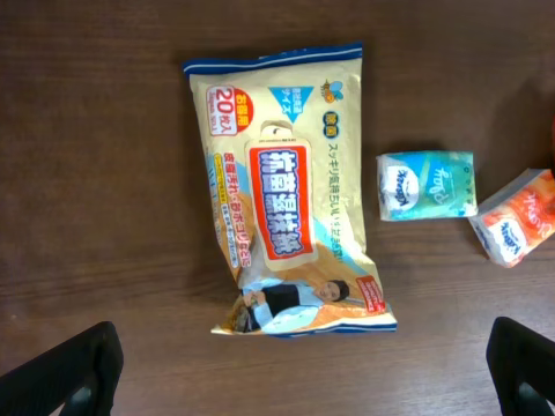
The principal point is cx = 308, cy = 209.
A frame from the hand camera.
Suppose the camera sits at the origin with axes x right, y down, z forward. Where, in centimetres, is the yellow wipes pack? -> (-2.0, -8.0, 27.6)
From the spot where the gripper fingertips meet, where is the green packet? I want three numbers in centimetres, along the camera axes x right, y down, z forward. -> (9.6, -5.8, 20.1)
